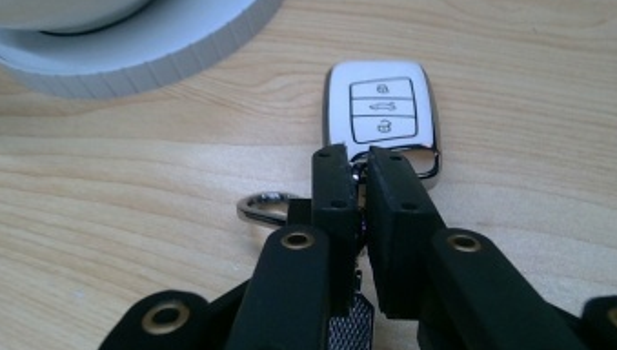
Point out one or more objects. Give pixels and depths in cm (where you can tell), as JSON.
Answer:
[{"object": "car key", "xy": [381, 119], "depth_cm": 14.6}, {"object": "metal ring", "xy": [264, 208]}]

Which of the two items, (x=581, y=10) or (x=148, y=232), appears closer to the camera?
(x=148, y=232)

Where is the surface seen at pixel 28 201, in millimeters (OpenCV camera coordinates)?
(-110, 10, 159)

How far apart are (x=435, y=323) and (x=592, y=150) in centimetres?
11.4

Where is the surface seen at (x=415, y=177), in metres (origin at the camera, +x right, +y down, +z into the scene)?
(0.025, 0.001, 0.089)

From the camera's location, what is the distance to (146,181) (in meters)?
0.157

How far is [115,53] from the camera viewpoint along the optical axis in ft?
0.579

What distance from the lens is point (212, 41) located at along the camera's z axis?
7.01 inches

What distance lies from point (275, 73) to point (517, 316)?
148mm

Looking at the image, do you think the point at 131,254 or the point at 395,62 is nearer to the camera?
the point at 131,254

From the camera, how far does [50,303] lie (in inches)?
5.38

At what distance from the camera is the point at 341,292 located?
0.081 metres

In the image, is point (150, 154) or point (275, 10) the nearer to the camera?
point (150, 154)

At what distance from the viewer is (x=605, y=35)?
6.66 inches

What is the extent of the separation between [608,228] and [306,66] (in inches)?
5.17

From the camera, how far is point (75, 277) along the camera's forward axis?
5.52 inches

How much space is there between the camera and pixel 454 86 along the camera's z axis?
16.4 cm

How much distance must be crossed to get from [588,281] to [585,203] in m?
0.028
